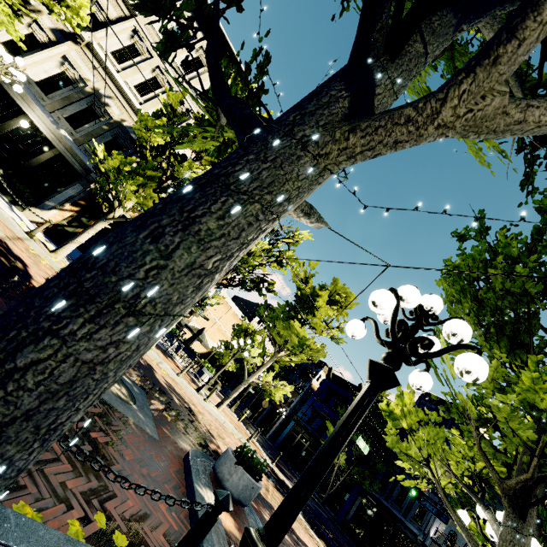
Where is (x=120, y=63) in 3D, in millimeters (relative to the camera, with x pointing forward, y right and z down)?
(13812, -7748, -10597)

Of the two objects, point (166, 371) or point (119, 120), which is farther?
point (119, 120)

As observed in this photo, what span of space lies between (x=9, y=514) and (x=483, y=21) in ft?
14.7

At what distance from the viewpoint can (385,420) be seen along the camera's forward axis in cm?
2427

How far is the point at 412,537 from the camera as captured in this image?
20.2 meters

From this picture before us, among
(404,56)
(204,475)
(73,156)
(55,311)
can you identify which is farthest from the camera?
(73,156)

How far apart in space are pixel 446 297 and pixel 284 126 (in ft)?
19.4

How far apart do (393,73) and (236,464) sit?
6295mm

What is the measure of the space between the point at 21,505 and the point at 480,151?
5459 mm

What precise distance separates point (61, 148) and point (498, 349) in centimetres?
1738

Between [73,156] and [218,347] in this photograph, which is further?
[218,347]

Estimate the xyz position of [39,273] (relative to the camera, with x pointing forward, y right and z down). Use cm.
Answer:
(749, -640, -1)

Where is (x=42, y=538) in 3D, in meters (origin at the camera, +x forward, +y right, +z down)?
(1.77, -1.49, 1.72)

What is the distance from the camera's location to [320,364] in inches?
1501

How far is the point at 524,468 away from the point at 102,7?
71.9 feet

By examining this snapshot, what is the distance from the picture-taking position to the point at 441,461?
5.07m

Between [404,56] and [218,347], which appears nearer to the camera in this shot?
[404,56]

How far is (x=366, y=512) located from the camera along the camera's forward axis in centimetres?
2283

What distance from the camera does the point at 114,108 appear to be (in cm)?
1377

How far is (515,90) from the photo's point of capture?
2.48 meters

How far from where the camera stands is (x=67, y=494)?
245 centimetres

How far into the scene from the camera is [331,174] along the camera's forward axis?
109 cm

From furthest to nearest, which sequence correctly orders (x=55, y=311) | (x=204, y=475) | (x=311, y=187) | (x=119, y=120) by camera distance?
(x=119, y=120) > (x=204, y=475) > (x=311, y=187) > (x=55, y=311)
